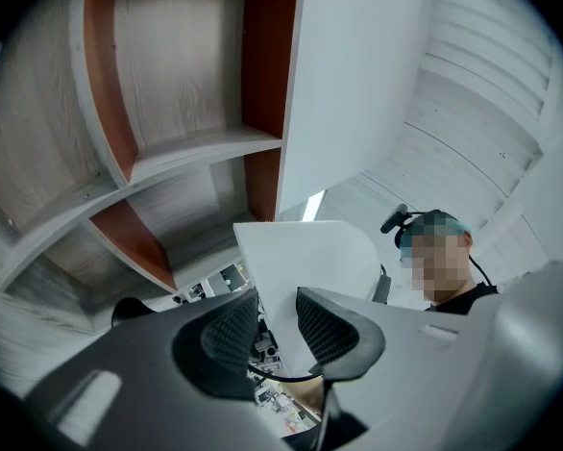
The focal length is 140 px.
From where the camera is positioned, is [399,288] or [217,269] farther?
[399,288]

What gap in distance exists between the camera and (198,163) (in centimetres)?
14.4

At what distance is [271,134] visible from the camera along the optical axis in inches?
7.99

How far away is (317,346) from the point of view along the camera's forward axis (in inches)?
3.48

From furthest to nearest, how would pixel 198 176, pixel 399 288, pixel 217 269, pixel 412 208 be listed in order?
1. pixel 399 288
2. pixel 412 208
3. pixel 217 269
4. pixel 198 176

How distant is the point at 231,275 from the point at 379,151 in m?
2.562

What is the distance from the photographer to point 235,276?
234.2 centimetres

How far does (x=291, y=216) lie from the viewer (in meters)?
3.224

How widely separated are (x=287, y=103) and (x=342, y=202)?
6.759 ft

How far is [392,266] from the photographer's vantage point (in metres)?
1.764

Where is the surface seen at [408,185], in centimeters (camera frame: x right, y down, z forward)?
(133.2, -41.1, 120.7)

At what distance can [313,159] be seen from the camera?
497mm

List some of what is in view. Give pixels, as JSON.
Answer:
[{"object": "thin white shade", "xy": [304, 260]}]

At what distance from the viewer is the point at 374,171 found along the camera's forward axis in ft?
4.756

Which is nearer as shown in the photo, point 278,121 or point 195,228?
point 278,121

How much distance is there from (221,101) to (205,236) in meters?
0.322

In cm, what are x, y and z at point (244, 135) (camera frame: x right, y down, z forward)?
(-5.7, -14.0, 19.8)

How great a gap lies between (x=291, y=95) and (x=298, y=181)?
38.0 centimetres
